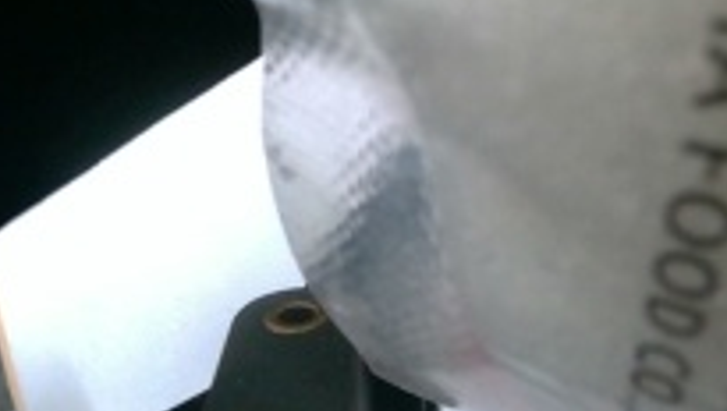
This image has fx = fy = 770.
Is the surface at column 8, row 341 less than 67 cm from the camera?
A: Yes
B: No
A
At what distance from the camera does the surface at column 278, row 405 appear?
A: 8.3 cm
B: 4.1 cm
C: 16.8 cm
A
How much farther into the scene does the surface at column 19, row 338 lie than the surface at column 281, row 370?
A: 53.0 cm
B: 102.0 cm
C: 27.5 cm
C
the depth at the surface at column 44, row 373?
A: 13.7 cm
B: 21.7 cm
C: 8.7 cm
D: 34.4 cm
D
